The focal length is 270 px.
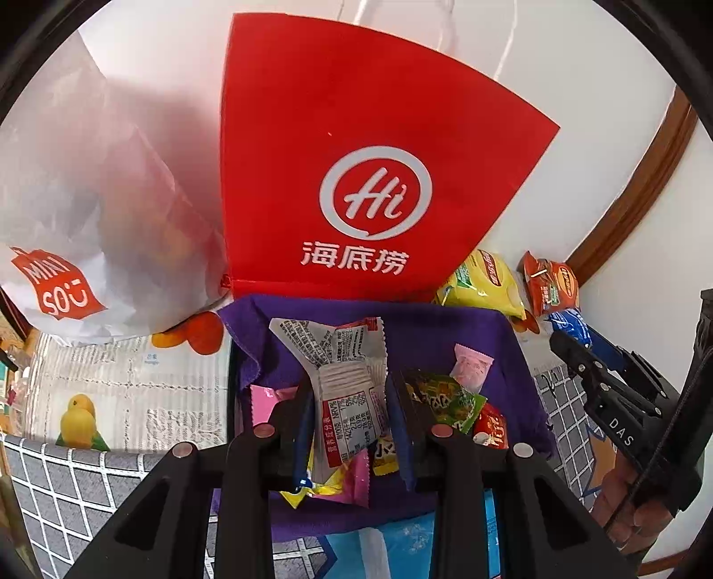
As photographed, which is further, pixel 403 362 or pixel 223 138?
pixel 403 362

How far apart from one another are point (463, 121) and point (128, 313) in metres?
0.293

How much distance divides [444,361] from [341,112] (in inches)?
10.44

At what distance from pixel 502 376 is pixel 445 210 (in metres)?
0.224

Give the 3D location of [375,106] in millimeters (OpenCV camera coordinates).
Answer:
(14, -119, 128)

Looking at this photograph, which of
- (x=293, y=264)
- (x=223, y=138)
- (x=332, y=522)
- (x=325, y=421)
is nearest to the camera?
(x=325, y=421)

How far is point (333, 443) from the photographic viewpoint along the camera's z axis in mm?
95

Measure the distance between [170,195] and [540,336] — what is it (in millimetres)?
540

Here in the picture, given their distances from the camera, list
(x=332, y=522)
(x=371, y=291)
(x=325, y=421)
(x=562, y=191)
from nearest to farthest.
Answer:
(x=325, y=421) < (x=332, y=522) < (x=371, y=291) < (x=562, y=191)

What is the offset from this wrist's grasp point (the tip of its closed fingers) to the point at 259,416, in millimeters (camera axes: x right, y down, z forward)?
(-59, 34, 30)

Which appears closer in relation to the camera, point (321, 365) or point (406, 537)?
point (321, 365)

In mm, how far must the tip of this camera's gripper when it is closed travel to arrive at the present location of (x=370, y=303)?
159

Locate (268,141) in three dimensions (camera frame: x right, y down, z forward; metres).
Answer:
(-0.051, -0.102, 0.138)

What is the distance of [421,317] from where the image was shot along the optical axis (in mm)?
305

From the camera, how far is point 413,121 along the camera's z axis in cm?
13.8

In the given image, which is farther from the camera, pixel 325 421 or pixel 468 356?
pixel 468 356

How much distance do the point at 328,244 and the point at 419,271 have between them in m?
0.095

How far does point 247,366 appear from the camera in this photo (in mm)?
219

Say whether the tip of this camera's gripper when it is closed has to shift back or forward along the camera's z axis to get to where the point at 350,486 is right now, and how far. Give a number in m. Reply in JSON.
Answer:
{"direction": "forward", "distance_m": 0.047}

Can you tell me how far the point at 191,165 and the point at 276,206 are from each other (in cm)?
13.0

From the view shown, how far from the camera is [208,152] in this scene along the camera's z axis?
0.684ft

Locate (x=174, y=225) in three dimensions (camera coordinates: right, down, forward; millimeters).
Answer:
(-145, -69, 183)

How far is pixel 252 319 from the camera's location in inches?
9.50

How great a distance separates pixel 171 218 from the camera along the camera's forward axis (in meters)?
0.179

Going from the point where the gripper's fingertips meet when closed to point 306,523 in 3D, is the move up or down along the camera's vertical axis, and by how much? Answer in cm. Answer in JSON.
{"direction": "down", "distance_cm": 11.9}

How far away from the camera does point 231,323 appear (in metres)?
0.225

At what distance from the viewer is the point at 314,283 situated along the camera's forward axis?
259 mm
